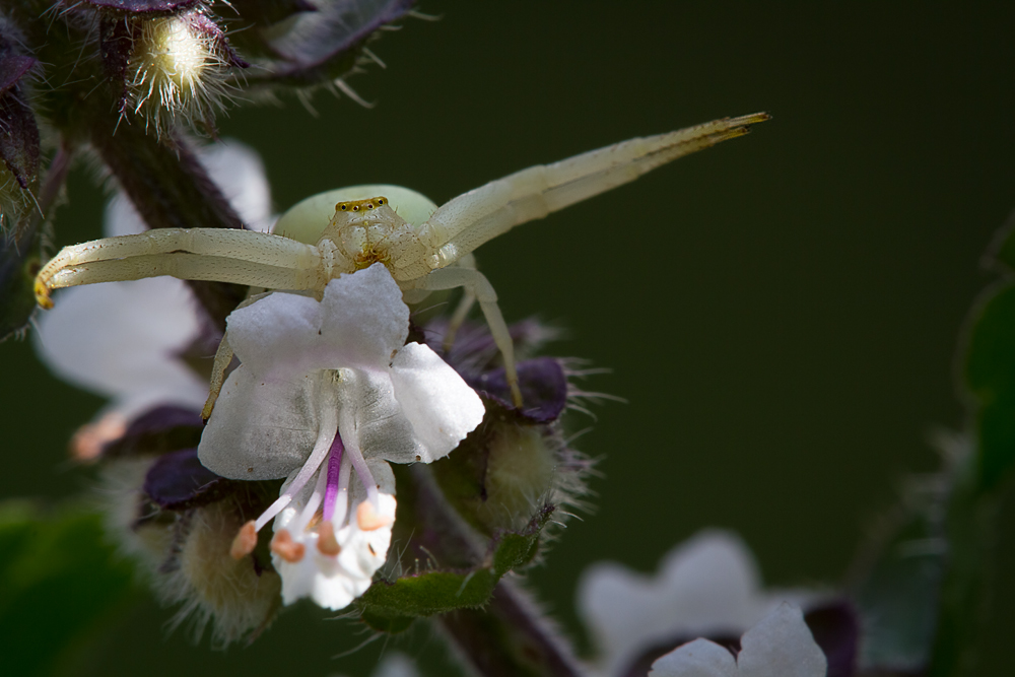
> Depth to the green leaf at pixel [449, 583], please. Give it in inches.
I'd say 1.7 in.
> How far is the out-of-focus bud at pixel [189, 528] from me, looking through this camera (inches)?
The out-of-focus bud at pixel [189, 528] sits about 1.8 in away.
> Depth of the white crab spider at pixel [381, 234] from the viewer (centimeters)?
The white crab spider at pixel [381, 234] sits about 4.5 cm away.
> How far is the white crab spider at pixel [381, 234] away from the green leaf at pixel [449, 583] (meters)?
Around 0.010 m.
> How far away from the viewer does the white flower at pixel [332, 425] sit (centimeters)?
4.2 cm or so.
